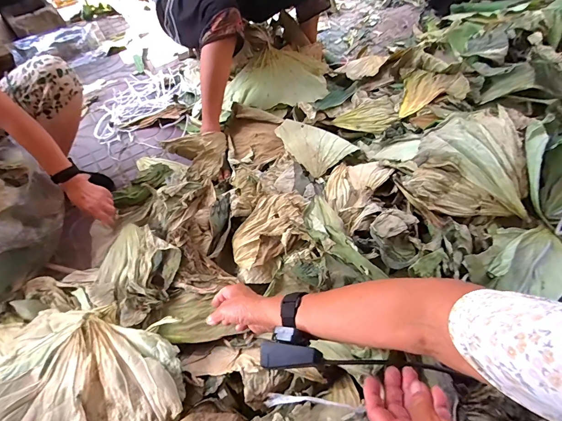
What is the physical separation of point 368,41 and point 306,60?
449 millimetres

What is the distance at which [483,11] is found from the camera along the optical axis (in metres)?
1.257

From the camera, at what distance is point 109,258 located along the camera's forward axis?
75.9cm

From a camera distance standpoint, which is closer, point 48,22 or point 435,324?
point 435,324

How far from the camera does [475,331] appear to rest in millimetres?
247

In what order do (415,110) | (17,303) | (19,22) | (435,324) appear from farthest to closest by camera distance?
(19,22), (415,110), (17,303), (435,324)

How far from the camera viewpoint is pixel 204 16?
928mm

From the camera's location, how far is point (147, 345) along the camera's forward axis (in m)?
0.610

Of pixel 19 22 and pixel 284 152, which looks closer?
pixel 284 152

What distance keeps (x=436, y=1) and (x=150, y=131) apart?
134.1cm

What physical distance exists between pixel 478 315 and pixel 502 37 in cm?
115.4

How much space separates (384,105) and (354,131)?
13.2cm

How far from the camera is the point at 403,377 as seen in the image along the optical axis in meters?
0.351

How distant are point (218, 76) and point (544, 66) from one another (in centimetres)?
93.6

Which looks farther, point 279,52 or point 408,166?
point 279,52

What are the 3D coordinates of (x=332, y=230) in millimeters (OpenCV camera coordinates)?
(102, 40, 646)

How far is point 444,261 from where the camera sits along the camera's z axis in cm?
62.1

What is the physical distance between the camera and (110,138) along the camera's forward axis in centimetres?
113.9

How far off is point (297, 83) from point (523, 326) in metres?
1.057

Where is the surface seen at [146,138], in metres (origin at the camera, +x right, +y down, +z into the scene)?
(-0.472, -0.253, 1.134)

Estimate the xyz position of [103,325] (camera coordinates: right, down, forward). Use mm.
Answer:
(-346, 223, 629)

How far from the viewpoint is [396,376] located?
1.161 feet

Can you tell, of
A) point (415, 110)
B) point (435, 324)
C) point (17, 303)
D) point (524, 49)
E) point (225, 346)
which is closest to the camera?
point (435, 324)
